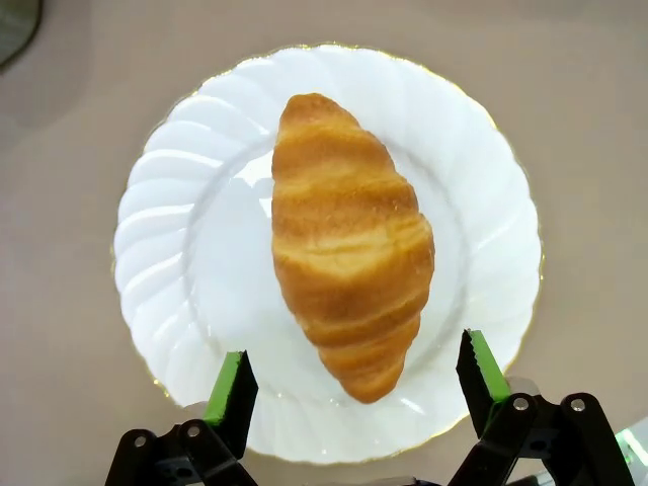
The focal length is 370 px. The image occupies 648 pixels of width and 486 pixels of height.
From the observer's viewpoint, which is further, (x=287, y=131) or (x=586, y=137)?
(x=586, y=137)

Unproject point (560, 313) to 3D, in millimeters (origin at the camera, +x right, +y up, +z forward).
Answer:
(145, -40, 191)

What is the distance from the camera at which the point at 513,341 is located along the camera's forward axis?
0.594ft

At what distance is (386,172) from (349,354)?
0.264 ft

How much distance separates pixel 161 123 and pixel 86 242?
0.090m

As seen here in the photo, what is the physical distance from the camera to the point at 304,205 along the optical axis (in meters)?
0.142

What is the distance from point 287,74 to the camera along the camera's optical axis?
15.7 cm

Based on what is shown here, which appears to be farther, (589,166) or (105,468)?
(105,468)

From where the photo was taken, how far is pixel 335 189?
140mm

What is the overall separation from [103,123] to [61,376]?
0.602 ft

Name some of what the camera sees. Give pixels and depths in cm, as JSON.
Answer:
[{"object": "bread", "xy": [349, 244], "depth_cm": 13.8}, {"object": "plate", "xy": [163, 254], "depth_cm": 17.9}]

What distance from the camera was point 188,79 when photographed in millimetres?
171

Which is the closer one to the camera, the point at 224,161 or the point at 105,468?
the point at 224,161

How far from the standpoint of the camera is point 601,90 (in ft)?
0.534

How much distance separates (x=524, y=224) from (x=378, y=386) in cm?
11.0

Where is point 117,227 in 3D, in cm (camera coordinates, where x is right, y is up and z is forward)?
(-10.9, 1.1, 17.4)

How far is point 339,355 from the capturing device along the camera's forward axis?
161 millimetres

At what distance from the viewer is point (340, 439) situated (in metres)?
0.197
